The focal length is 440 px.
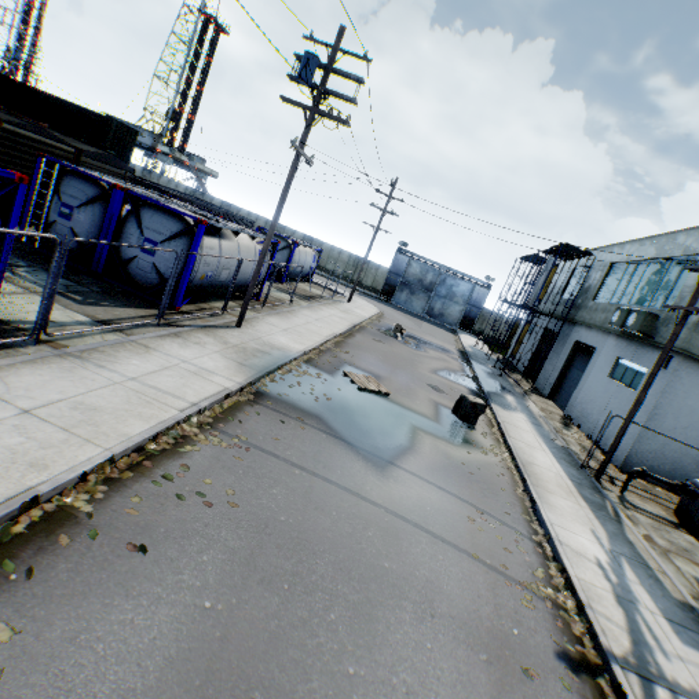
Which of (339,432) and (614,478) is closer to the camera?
(339,432)

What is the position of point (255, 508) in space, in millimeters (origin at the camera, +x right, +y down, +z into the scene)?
(-1416, 2398, 6798)

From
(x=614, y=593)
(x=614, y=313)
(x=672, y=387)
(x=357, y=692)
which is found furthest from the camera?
(x=614, y=313)

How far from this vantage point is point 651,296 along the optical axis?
18900 mm

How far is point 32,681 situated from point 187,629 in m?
1.28

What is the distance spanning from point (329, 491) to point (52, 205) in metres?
13.5

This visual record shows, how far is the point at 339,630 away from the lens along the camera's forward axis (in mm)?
5249

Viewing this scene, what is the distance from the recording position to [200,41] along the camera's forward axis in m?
60.0

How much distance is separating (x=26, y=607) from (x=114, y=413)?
3.58 meters

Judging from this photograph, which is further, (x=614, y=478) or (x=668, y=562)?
(x=614, y=478)

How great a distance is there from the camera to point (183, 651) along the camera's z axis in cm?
438

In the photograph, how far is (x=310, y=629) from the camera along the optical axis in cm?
513

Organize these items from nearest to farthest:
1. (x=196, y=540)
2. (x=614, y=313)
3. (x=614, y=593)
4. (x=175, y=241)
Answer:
(x=196, y=540) → (x=614, y=593) → (x=175, y=241) → (x=614, y=313)

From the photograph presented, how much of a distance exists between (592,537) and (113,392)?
10467 millimetres

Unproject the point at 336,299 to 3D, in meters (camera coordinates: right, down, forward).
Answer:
(-0.94, -3.83, 33.20)

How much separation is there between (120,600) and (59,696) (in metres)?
0.97

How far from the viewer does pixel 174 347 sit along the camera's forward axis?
37.0 ft

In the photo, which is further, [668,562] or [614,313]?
[614,313]

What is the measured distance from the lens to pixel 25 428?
20.6ft

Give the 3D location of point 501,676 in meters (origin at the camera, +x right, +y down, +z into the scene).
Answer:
(1.89, 4.04, 5.48)

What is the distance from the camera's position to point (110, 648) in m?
4.17

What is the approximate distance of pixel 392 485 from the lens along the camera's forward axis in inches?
360

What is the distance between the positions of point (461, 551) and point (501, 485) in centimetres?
406
